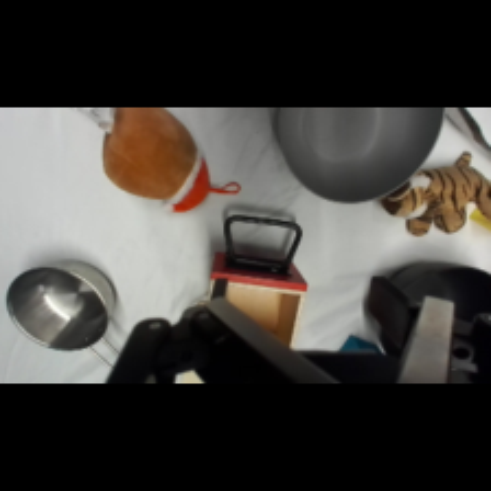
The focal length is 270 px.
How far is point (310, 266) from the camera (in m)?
0.41
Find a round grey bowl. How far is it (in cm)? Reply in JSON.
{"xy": [340, 154], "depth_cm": 35.2}
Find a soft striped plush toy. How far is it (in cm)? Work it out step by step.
Position in the image: (441, 196)
Edges: (427, 172), (452, 230)
Span in pixels = √((452 − 427)² + (230 − 172)²) = 63 px
Physical span ≈ 7.7 cm
Depth = focal length × physical span ÷ span in pixels = 270 × 7.7 ÷ 63 = 33.0 cm
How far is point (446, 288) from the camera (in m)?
0.42
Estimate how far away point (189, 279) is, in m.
0.41
